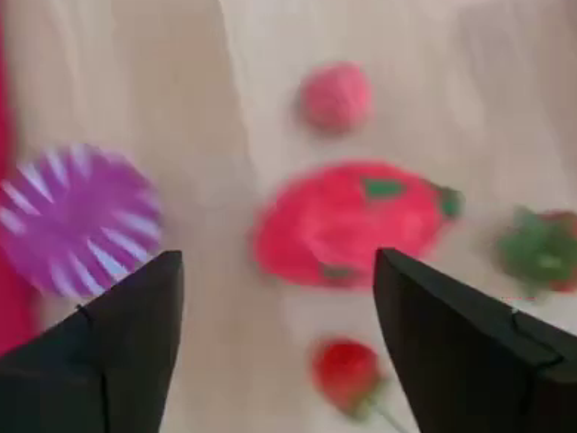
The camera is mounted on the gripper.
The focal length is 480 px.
In pixel coordinates with the origin at the top-left and y increasing downward, which has the smaller y value: the red fruit near (349, 377) or the strawberry near (557, 251)? Return JSON.

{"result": "the strawberry"}

Would it be a mistake to describe the red fruit near (349, 377) as being to the left of the strawberry near (557, 251) in this photo? Return JSON.

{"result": "no"}

Which vertical edge of the picture, right or left, is furthest from the strawberry near (557, 251)? Return JSON.

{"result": "left"}

